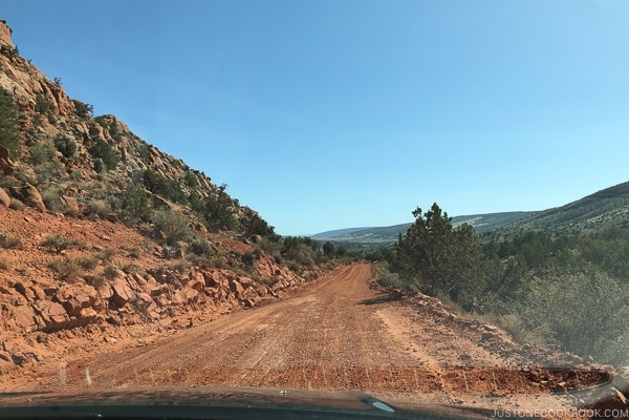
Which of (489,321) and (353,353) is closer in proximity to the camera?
(353,353)

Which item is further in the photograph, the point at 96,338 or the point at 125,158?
the point at 125,158

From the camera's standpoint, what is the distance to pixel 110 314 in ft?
45.4

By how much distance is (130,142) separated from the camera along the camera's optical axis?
48375 millimetres

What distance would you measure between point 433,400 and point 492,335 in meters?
5.72

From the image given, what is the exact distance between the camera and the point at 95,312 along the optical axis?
521 inches

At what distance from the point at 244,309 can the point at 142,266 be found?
233 inches

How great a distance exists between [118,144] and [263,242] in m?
17.5

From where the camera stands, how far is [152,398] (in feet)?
18.0

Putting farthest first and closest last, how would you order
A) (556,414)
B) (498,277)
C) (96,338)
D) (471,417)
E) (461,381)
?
(498,277) → (96,338) → (461,381) → (556,414) → (471,417)

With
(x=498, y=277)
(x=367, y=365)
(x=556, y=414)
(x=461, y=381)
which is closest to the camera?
(x=556, y=414)

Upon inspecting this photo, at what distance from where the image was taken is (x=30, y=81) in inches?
1412

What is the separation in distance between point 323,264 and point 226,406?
51779mm

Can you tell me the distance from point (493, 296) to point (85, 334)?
981 inches

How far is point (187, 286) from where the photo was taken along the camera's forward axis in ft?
61.9

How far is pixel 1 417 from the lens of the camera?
4.61 m

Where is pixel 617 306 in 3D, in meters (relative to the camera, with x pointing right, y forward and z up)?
(7.80, 11.37, -2.47)

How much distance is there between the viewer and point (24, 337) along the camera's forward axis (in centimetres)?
1069

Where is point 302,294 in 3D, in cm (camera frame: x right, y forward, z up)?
(-78, 2850, -544)

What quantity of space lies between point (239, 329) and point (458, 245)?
17749mm

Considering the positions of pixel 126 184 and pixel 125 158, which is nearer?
pixel 126 184

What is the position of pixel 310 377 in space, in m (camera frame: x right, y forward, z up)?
(-0.07, 8.77, -3.32)

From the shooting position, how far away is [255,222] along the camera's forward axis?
1692 inches
